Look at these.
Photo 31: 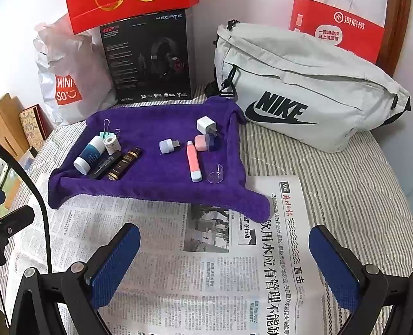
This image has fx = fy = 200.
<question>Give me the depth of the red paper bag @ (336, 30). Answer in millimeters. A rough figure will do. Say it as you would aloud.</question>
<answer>two hundred eighty-six millimetres</answer>
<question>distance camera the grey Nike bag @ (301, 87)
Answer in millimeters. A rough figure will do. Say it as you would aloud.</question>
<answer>two hundred ninety-five millimetres</answer>
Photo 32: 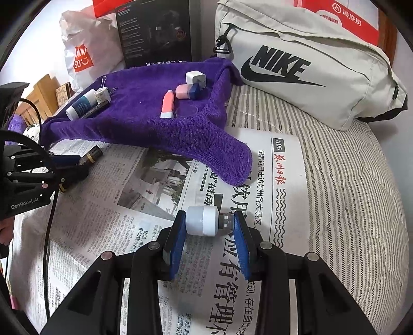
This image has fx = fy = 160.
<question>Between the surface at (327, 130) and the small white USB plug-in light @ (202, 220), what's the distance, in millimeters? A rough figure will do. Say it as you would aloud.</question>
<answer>two hundred thirty-nine millimetres</answer>
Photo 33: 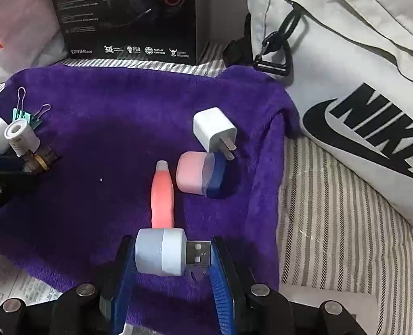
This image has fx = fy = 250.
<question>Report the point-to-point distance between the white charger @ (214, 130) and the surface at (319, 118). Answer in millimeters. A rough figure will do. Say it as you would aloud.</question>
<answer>ninety-three millimetres</answer>
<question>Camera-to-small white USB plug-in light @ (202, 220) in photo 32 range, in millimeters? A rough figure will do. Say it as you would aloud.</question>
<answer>one hundred five millimetres</answer>
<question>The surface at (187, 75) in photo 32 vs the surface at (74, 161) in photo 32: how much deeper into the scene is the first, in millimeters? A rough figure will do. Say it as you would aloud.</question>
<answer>eighty-two millimetres</answer>
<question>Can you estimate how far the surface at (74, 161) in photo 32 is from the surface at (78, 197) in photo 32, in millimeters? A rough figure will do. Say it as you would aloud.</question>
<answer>fifty-four millimetres</answer>
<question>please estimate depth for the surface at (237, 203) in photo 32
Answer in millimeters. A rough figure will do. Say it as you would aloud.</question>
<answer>one hundred thirty-one millimetres</answer>
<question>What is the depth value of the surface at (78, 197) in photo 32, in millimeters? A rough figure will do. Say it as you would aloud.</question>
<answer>one hundred thirty-four millimetres</answer>
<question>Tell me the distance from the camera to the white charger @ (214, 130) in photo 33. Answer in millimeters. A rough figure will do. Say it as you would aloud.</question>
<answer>one hundred ninety-five millimetres</answer>
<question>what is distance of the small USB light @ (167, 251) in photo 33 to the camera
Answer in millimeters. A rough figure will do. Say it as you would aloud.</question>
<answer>one hundred two millimetres</answer>
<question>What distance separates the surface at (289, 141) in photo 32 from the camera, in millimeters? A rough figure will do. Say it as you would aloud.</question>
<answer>one hundred sixty-one millimetres</answer>
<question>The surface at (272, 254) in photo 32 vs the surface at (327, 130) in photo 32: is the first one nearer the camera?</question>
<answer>yes</answer>
